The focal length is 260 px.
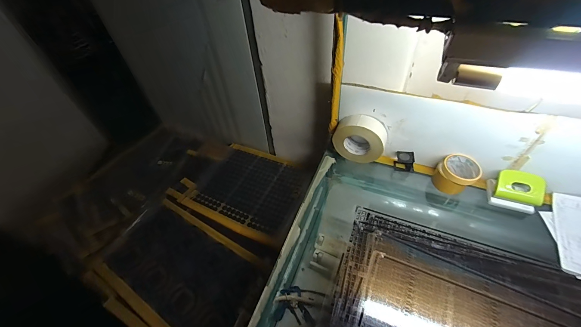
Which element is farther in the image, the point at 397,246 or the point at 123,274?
the point at 123,274

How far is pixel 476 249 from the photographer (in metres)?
0.613

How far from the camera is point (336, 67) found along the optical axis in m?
0.639

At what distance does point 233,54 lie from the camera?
2.932ft

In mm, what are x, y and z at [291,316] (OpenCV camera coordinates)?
(2, 414, 698)

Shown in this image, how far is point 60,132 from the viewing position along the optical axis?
1116 millimetres

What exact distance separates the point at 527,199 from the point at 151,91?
152.1cm

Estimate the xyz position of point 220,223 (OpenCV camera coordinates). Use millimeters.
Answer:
(-256, 221, 944)

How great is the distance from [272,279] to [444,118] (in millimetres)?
580

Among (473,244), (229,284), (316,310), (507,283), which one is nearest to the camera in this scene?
(507,283)

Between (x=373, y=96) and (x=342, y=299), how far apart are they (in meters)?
0.504

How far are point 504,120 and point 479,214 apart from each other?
380 millimetres

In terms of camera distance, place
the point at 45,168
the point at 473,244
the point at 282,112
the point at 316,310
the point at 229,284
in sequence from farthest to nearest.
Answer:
the point at 45,168 → the point at 282,112 → the point at 229,284 → the point at 316,310 → the point at 473,244

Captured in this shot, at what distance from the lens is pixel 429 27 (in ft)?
0.788

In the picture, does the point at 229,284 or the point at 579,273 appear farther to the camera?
the point at 229,284

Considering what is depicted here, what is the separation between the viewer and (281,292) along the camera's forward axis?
2.400 ft

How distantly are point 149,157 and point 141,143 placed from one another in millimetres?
97

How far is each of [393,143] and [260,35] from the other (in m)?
0.509

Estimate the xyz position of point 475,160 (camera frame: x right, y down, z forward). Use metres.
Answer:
(0.506, -0.009, 0.706)

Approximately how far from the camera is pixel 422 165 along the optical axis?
78.5 centimetres

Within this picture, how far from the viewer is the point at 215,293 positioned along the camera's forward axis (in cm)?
78.0

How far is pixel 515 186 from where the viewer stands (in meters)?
0.680

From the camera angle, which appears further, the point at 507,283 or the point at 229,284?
the point at 229,284
